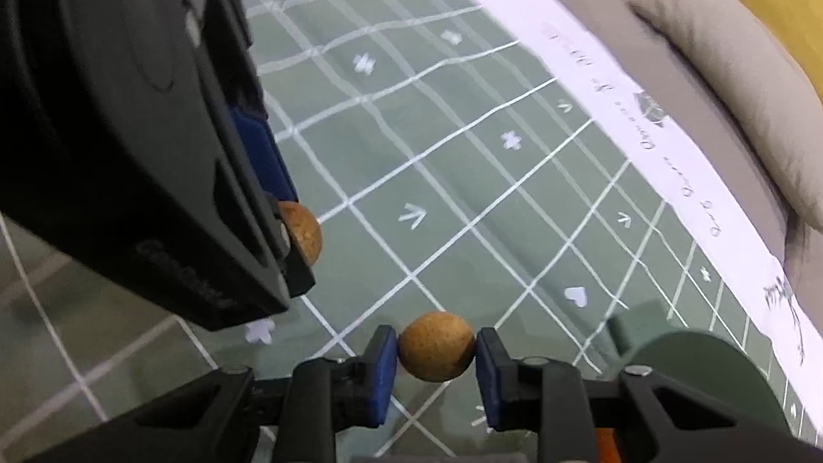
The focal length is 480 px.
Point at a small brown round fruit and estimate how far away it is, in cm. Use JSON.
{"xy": [439, 341], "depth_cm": 14.0}
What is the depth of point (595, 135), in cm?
37.4
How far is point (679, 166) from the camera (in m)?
0.43
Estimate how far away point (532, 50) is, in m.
0.40
